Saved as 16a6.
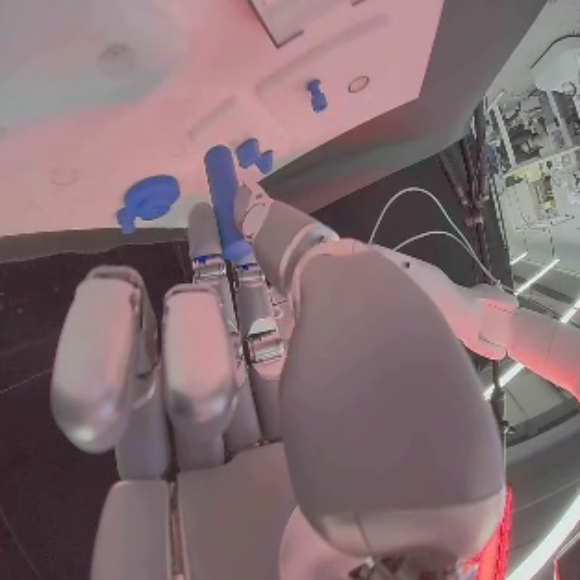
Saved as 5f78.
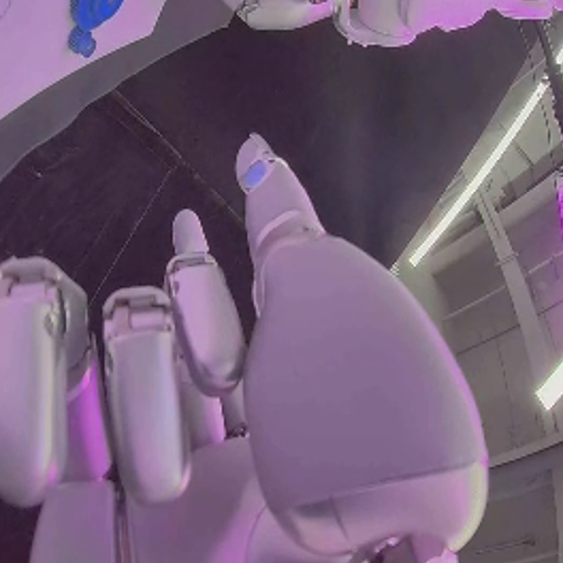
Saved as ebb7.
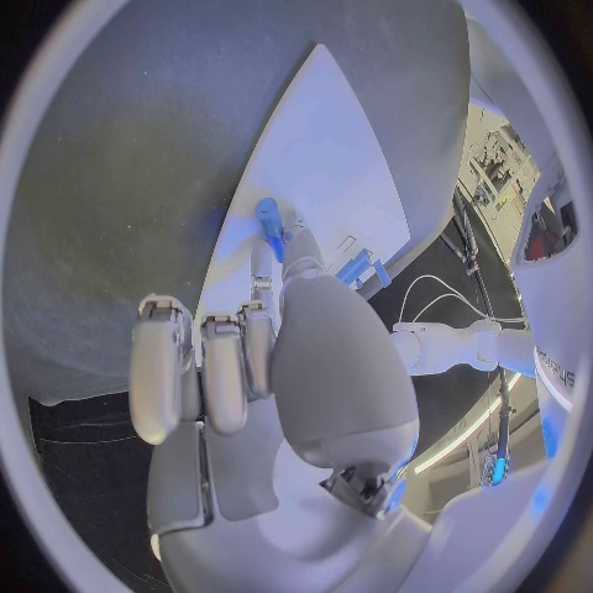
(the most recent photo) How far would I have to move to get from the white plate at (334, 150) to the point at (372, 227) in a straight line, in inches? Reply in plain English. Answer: Somewhere around 5.1in.
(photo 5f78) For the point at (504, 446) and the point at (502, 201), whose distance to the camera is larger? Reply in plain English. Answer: My answer is the point at (502, 201).
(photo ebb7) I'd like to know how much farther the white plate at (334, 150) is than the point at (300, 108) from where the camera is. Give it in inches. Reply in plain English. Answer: Just about 1.0in.
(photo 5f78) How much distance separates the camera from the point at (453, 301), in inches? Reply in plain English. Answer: Its depth is about 102.2in.
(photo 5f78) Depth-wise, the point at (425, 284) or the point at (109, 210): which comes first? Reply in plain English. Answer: The nearer one is the point at (109, 210).
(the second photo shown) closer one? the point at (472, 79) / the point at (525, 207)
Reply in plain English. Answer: The point at (472, 79) is closer.
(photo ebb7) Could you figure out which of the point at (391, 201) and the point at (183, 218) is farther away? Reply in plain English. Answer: The point at (391, 201) is deeper.
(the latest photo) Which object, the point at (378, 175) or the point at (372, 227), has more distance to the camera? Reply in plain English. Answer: I think the point at (372, 227).
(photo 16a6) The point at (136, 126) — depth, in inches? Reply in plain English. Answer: 6.0in, roughly.
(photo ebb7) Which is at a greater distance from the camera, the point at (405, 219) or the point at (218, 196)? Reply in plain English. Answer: The point at (405, 219).
